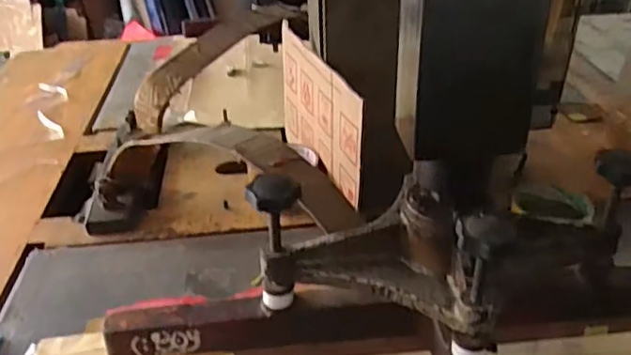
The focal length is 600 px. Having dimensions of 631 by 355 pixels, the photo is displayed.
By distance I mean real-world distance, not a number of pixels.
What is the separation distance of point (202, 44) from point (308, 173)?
0.392 metres

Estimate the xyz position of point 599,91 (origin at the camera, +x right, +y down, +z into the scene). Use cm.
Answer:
(45.5, -13.8, 95.9)

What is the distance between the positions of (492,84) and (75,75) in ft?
3.106

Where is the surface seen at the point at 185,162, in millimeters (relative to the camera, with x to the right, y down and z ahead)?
(-175, -21, 808)

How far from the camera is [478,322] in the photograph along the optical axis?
364 mm

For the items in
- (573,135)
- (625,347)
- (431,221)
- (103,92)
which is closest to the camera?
(431,221)

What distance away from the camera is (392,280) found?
39.9 cm

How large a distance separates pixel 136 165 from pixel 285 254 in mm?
341

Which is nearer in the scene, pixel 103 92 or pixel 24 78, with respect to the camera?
pixel 103 92

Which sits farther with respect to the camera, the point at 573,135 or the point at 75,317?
the point at 573,135

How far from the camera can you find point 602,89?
0.963m

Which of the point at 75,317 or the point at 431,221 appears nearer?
the point at 431,221

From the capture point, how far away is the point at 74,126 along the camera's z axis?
912 mm

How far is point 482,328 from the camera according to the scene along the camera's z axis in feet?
1.206

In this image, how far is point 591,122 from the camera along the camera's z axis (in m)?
0.871

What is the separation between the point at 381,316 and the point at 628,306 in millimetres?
200

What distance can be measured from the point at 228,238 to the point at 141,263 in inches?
3.60

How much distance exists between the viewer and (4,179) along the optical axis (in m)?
0.779

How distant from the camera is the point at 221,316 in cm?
43.5

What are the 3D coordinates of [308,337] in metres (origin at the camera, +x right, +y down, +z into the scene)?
(-0.005, 0.120, 0.448)

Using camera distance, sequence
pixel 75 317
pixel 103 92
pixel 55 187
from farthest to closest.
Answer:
pixel 103 92 > pixel 55 187 > pixel 75 317

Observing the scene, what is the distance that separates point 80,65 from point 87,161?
41.2 centimetres

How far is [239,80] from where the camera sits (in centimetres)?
104.4
